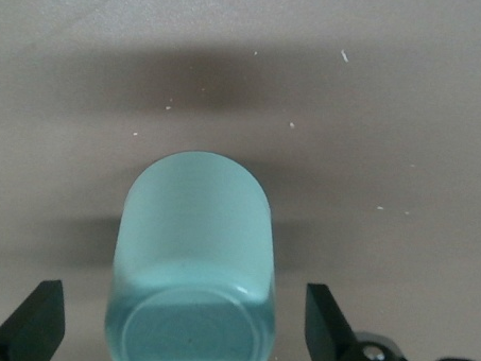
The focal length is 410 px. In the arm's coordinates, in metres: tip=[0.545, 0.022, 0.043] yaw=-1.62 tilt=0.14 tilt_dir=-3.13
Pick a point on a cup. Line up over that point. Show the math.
Cup: at (190, 314)
Going straight down, the gripper lands at: (189, 293)
Offset right in the picture ≈ 0.003 m
Offset up in the picture ≈ 0.018 m, after correcting for the viewing angle (in raw pixels, the point is below the landing spot)
Picture right, in the arm's axes = (cos(yaw), sin(yaw)) = (cos(-1.62), sin(-1.62)) = (-0.049, -0.999)
Picture up, in the arm's axes = (-sin(yaw), cos(yaw)) = (0.999, -0.049)
Move = offset right × picture right + offset up × picture up = 0.003 × (-0.049, -0.999) + 0.018 × (0.999, -0.049) = (0.018, -0.004) m
New position = tip + move = (0.545, 0.022) + (0.018, -0.004) = (0.563, 0.018) m
Distance to move = √(0.018² + (-0.004)²) = 0.018 m
Lined up already (within 0.02 m)? 0.018 < 0.02, so yes
